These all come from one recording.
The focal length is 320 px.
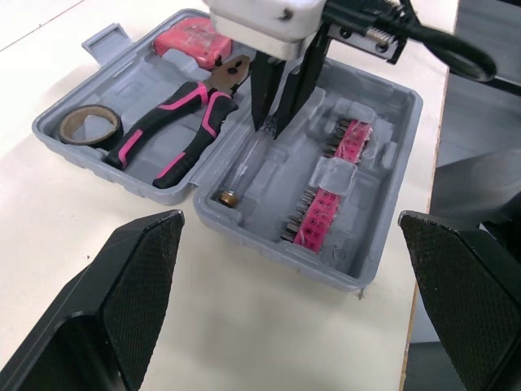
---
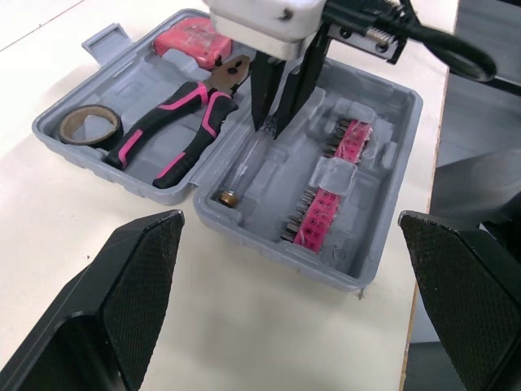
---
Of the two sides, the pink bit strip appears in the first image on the left.
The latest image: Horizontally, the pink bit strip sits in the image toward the left.
